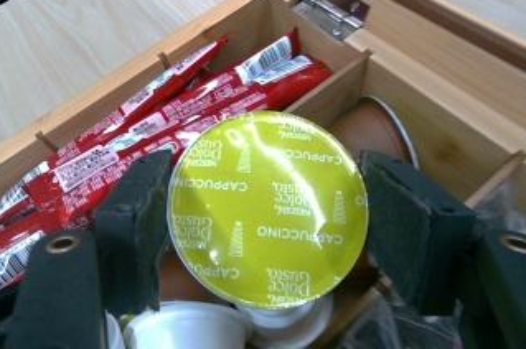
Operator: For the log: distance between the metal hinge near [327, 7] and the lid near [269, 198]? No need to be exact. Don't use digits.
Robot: Thirteen centimetres
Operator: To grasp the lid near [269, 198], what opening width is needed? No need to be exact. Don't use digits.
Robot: Five centimetres
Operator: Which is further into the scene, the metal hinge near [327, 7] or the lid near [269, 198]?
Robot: The metal hinge
